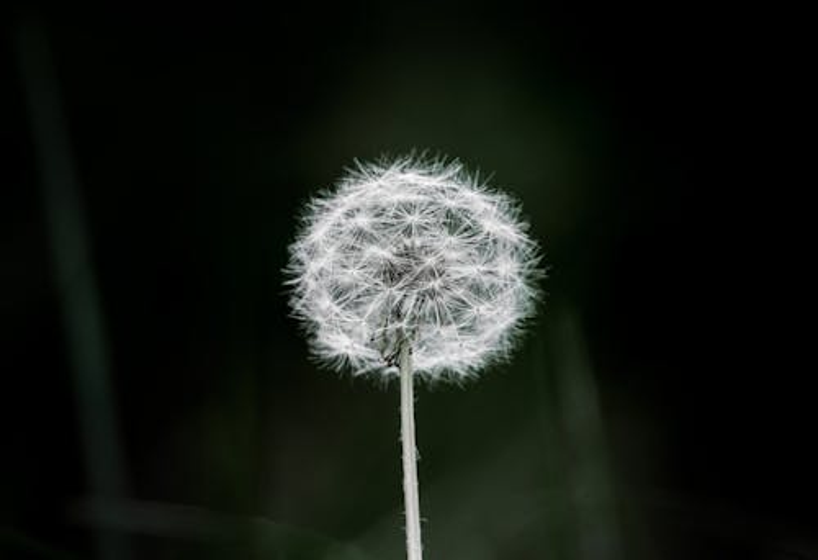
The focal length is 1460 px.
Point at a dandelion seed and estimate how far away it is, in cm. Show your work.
Pixel: (411, 269)
Edge pixels: (290, 262), (539, 275)
Size in the image = √((539 − 290)² + (275 − 262)²) = 249 px
Physical size ≈ 4.4 cm
Distance = focal length × physical size ÷ size in the image = 1460 × 4.4 ÷ 249 = 25.8 cm
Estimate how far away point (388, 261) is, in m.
0.25
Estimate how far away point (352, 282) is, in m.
0.25
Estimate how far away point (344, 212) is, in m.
0.26
